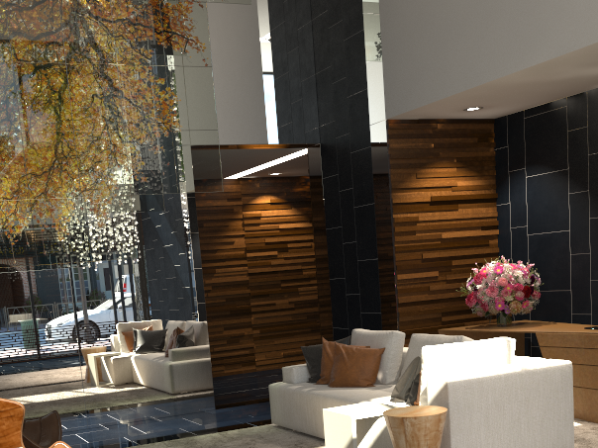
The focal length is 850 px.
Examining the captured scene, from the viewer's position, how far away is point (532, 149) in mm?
8786

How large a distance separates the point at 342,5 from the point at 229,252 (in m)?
4.27

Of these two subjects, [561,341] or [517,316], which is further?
[517,316]

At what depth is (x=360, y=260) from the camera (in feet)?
30.3

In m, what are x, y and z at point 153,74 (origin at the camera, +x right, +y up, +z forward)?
(-1.32, 1.31, 8.18)

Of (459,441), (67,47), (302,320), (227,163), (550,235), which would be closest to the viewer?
(459,441)

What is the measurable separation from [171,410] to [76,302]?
151cm

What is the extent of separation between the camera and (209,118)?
8.39 metres

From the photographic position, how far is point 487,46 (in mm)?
7365

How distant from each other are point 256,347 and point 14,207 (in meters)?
5.71

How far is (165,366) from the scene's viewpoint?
891 cm

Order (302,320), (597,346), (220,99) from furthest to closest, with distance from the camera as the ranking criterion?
(302,320)
(220,99)
(597,346)

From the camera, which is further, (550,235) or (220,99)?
(220,99)

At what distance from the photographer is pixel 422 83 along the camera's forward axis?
26.8ft

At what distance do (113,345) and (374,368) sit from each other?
3.03 m

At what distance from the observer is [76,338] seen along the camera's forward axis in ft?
28.0

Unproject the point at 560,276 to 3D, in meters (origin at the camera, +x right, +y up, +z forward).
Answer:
(2.53, -0.51, 8.41)

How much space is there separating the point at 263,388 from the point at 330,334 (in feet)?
4.31

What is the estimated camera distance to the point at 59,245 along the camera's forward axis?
301 inches

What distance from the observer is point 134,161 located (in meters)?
8.02

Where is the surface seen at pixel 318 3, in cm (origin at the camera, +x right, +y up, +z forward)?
(20, 228, 987)

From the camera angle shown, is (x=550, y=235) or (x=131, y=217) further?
(x=550, y=235)

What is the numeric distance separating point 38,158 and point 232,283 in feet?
17.0
